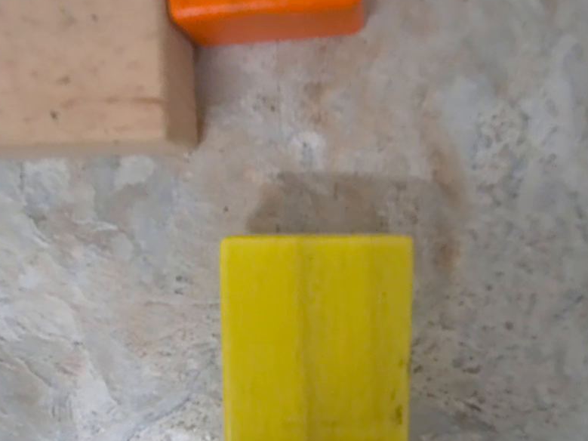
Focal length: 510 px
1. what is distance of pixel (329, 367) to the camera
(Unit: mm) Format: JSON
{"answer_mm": 77}
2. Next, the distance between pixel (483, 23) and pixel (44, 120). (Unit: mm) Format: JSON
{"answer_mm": 74}
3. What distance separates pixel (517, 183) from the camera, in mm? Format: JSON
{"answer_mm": 91}
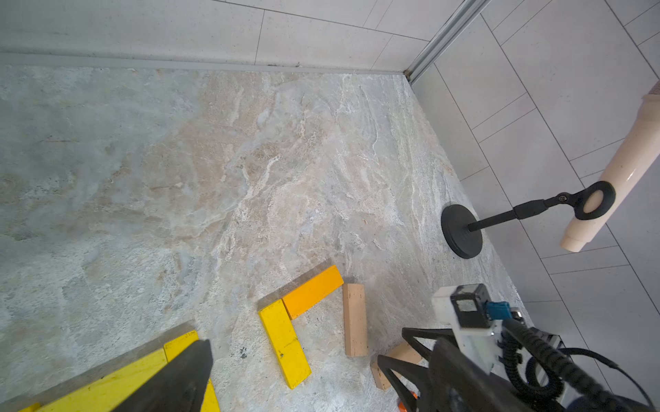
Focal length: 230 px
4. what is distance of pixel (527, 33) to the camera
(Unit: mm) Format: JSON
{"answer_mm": 464}
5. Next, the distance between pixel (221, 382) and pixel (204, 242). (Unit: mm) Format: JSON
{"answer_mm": 144}
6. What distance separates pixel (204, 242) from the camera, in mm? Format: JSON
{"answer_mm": 278}
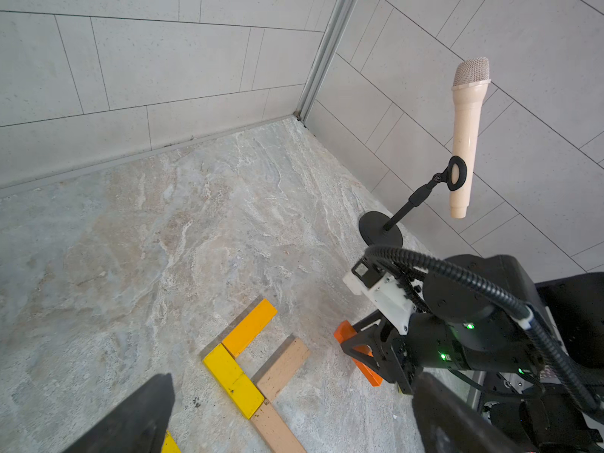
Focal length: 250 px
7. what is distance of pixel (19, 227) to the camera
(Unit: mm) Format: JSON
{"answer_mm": 323}
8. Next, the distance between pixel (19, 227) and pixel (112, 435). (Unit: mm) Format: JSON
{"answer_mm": 422}
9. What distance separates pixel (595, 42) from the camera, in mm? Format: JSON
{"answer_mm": 423}
